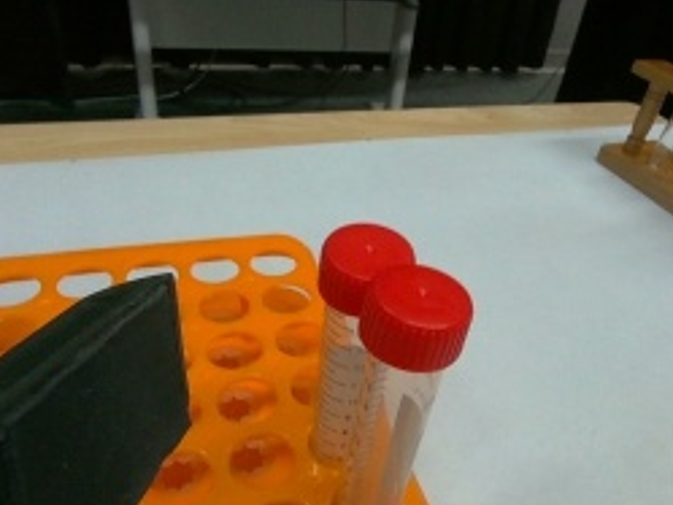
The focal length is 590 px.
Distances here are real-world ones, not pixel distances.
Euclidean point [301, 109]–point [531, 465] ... 6.1 feet
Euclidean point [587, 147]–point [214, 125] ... 1.0 feet
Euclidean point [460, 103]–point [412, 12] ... 2.0 feet
